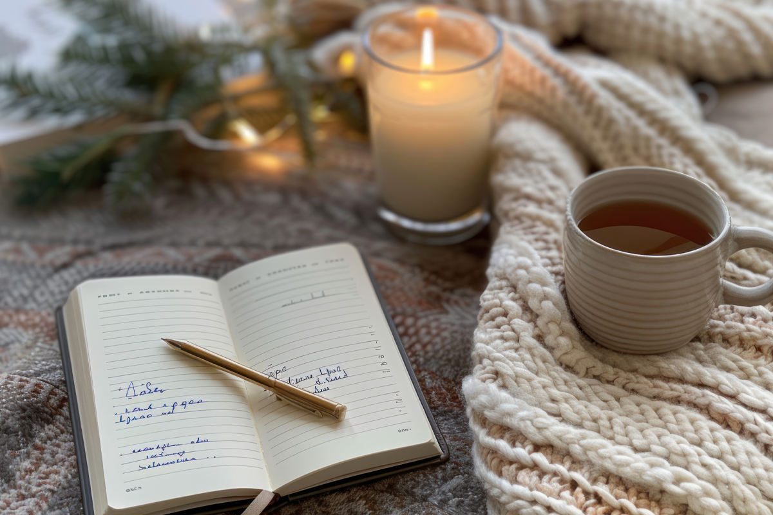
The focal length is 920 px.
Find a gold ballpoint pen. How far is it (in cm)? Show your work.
Pixel: (262, 380)
Edge pixels: (162, 338), (344, 415)
Apparent size = sqrt((344 - 162)^2 + (415 - 338)^2) = 198 px
Physical size ≈ 11.4 cm
Distance = focal length * physical size / apparent size = 920 * 11.4 / 198 = 53.0 cm
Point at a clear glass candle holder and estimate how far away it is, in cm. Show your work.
Pixel: (432, 119)
Edge pixels: (432, 5), (437, 244)
Apparent size = sqrt((437 - 432)^2 + (244 - 5)^2) = 239 px
Physical size ≈ 16.8 cm
Distance = focal length * physical size / apparent size = 920 * 16.8 / 239 = 64.7 cm
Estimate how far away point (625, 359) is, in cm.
52.1
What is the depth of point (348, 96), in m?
0.78
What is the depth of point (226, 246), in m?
0.67
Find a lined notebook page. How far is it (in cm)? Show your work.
Pixel: (321, 357)
Edge pixels: (279, 255), (353, 471)
Apparent size = sqrt((353 - 279)^2 + (471 - 255)^2) = 228 px
Physical size ≈ 13.7 cm
Distance = focal length * physical size / apparent size = 920 * 13.7 / 228 = 55.3 cm
